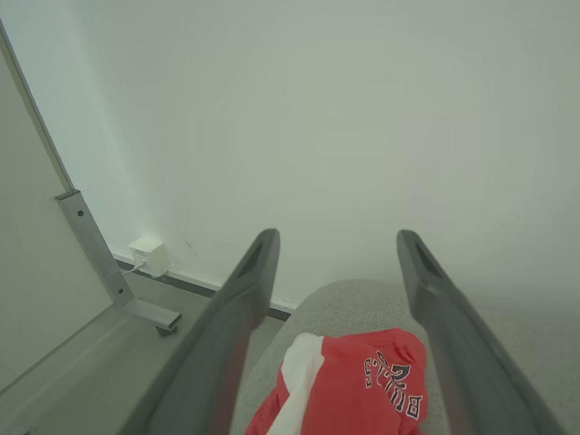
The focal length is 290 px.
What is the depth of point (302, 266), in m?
0.62
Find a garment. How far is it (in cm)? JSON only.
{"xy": [357, 387], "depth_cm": 21.2}
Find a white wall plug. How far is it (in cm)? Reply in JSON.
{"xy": [149, 255], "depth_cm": 76.5}
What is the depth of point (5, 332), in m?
0.54
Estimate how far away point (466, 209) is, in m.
0.44
